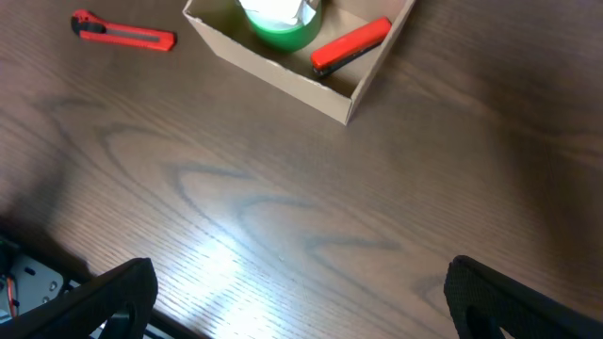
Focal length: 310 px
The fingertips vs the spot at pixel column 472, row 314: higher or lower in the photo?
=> Higher.
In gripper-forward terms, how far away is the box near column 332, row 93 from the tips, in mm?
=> 206 mm.
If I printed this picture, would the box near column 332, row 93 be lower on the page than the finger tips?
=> No.
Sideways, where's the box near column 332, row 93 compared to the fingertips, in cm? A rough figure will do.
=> Right by 3 cm.
